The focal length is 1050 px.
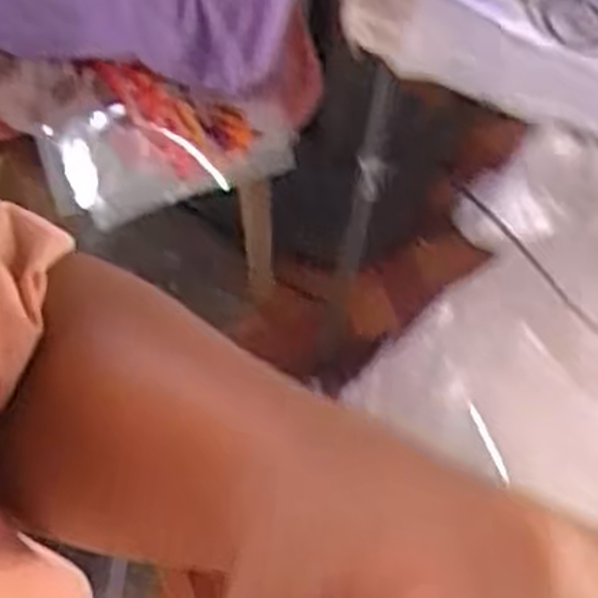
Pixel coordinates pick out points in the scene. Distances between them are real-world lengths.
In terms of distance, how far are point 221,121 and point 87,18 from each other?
0.201 m

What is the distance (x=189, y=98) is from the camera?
126.9 cm

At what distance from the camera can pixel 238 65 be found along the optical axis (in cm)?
128.8

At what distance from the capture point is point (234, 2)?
1.288 m

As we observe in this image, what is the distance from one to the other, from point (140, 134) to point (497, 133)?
0.736 m

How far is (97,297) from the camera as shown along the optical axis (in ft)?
1.211

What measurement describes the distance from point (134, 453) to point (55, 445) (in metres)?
0.040

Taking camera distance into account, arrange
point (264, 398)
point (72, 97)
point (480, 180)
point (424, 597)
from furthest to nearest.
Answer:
1. point (480, 180)
2. point (72, 97)
3. point (264, 398)
4. point (424, 597)

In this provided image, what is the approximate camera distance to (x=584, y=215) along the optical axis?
5.454ft

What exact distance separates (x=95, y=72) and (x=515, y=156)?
817mm

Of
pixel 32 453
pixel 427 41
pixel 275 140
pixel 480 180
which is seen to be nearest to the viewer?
pixel 32 453

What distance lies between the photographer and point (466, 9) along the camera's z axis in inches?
38.35

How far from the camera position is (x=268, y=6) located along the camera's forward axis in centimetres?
130.4

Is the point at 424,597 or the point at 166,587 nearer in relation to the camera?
the point at 424,597

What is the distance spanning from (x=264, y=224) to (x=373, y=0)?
0.419 meters

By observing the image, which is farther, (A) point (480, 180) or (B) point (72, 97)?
(A) point (480, 180)

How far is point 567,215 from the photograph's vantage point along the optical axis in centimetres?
168.8

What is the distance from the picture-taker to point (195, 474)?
0.951 feet

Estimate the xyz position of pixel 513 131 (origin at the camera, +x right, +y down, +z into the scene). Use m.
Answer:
(0.350, -0.273, 1.731)

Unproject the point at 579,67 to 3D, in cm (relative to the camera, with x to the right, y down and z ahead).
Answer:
(25.4, -21.0, 96.2)

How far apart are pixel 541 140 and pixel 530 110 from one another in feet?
2.211

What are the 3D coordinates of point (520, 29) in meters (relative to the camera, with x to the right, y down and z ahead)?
(0.201, -0.244, 0.961)

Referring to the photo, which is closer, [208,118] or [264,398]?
[264,398]
